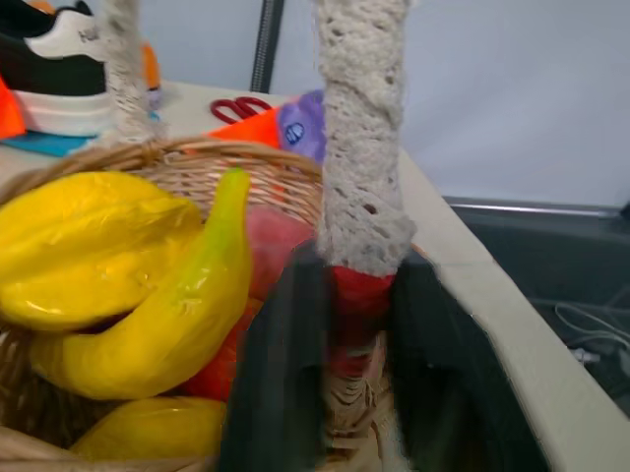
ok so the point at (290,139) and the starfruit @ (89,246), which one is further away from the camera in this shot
point at (290,139)
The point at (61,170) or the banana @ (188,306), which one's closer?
banana @ (188,306)
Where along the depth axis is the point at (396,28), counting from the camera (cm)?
6.7
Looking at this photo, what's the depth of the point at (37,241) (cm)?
13.7
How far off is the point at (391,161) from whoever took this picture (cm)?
7.1
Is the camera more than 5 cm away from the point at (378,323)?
Yes.
